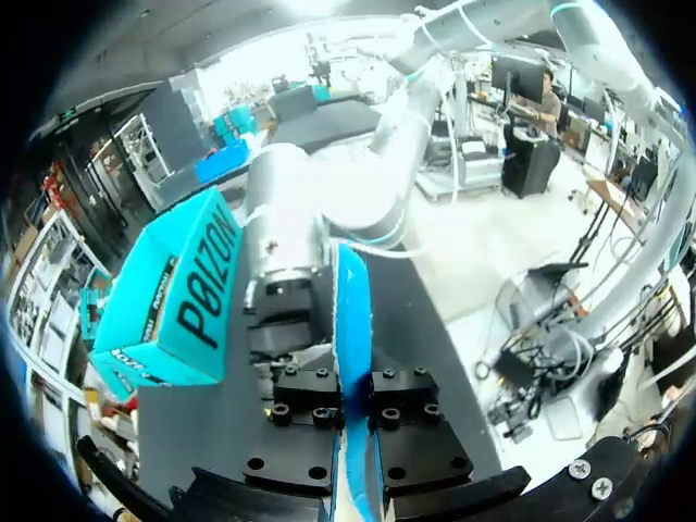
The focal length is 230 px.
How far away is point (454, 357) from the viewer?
28.8 cm

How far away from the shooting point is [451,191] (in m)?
1.63

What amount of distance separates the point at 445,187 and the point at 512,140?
0.77 metres

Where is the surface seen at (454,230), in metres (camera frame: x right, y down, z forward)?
(0.676, -0.251, 1.439)

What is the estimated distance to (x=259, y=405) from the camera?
0.27 m

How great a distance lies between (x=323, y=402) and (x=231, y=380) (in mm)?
323

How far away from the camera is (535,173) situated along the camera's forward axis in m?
1.42

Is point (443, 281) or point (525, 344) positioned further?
point (443, 281)

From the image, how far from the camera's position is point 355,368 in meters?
0.09

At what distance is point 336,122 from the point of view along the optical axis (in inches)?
45.42

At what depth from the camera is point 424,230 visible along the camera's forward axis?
57.91 inches

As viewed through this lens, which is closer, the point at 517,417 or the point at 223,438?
the point at 223,438

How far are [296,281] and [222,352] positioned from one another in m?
0.22

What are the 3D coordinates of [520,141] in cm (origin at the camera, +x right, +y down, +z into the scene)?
(132.9, -100.0, 126.9)

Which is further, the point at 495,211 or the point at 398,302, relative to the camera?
the point at 495,211

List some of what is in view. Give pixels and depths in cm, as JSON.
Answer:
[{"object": "shoebox", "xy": [179, 294], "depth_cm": 27.2}, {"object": "insole", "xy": [351, 315], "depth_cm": 9.3}]

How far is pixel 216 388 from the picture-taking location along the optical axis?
11.50 inches

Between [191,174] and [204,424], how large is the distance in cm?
177.6
